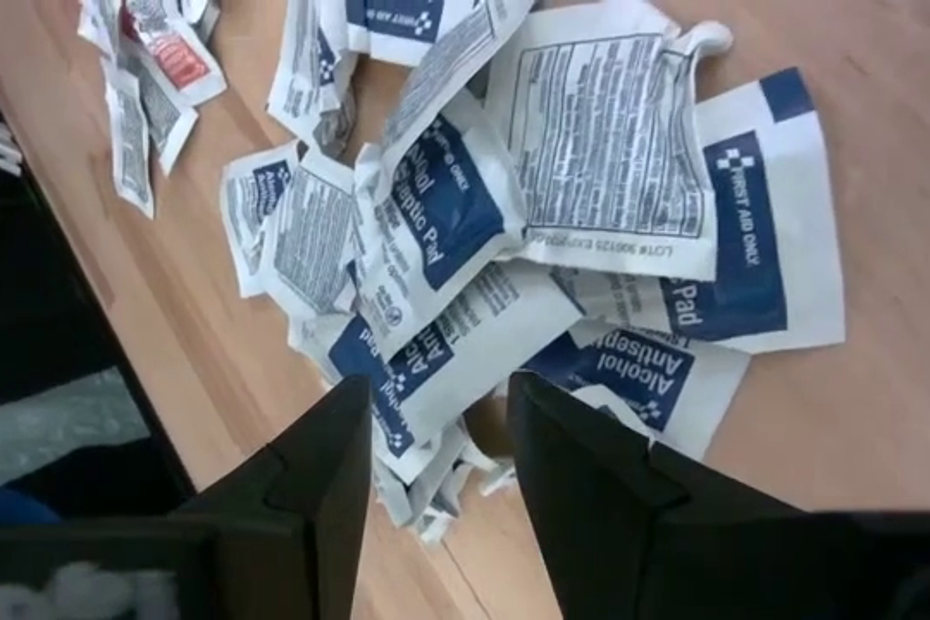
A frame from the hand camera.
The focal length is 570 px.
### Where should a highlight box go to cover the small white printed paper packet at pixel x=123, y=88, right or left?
left

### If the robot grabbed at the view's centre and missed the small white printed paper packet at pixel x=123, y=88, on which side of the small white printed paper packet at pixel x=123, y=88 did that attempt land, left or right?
right

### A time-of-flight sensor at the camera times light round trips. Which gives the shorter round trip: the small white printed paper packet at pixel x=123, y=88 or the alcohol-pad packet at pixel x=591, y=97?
the alcohol-pad packet

